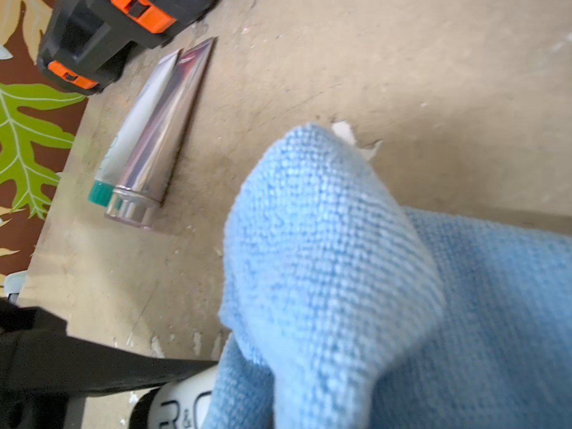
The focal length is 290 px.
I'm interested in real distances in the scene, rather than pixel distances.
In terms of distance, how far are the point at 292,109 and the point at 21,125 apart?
1.930ft

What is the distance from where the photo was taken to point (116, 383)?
126mm

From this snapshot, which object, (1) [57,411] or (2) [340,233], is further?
(1) [57,411]

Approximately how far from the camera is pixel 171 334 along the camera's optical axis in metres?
0.200

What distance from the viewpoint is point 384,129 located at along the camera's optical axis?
12.5cm

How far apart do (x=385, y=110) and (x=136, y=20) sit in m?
0.277

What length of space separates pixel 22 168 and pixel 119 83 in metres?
0.276

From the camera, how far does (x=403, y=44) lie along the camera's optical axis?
127 mm

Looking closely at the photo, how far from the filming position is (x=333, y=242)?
61 mm

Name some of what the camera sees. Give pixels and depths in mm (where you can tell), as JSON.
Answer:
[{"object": "black cap", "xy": [142, 418], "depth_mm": 141}, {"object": "light blue cloth", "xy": [408, 310]}]

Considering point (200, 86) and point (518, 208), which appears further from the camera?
point (200, 86)

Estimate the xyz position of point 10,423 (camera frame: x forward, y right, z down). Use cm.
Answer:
(11.4, -10.0, 7.1)

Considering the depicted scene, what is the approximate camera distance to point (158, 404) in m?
0.137

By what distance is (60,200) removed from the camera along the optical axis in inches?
19.76

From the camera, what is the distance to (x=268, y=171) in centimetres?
7.4

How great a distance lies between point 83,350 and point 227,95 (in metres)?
0.169

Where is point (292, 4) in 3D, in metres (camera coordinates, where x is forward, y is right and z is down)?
(0.189, 0.005, -0.129)

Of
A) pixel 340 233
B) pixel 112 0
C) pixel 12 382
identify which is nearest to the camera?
pixel 340 233
